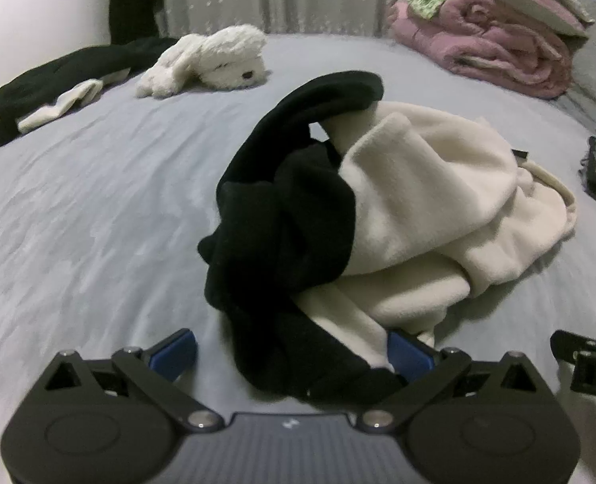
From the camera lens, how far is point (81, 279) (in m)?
0.164

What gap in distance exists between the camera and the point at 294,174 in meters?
0.120

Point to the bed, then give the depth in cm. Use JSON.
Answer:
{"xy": [94, 220], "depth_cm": 20.7}

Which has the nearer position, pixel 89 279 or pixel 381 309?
pixel 381 309

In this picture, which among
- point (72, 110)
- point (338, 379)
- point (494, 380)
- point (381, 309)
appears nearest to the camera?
point (494, 380)

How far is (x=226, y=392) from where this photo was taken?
0.118 meters

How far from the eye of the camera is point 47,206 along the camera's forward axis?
228mm

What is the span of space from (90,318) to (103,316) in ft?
0.035

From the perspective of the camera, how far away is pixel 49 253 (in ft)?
0.593

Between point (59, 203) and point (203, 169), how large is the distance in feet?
0.531

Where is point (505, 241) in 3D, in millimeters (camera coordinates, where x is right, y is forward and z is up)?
(131, 154, 3)

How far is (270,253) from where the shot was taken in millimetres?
115

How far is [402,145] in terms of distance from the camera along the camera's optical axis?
0.115 metres

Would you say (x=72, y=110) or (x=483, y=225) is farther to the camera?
(x=72, y=110)

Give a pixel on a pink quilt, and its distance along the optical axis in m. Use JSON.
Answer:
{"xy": [492, 49], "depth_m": 0.569}

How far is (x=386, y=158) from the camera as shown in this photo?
11.6 centimetres

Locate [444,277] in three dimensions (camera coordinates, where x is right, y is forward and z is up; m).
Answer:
(0.073, 0.135, -0.016)

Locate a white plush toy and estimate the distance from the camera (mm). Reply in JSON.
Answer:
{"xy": [214, 59], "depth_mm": 406}

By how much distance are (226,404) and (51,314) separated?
5.44 inches

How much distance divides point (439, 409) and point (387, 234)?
3.04 inches
